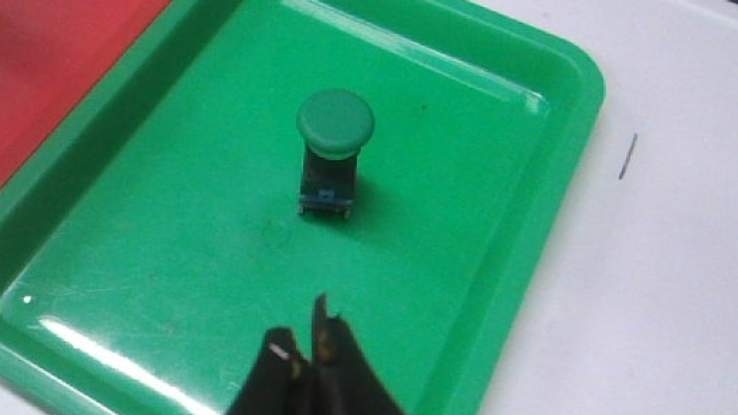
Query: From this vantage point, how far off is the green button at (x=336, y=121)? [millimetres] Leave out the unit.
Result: 339
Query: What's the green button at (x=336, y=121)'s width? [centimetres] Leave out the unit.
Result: 3.7
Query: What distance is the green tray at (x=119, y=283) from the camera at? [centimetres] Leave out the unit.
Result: 37.0
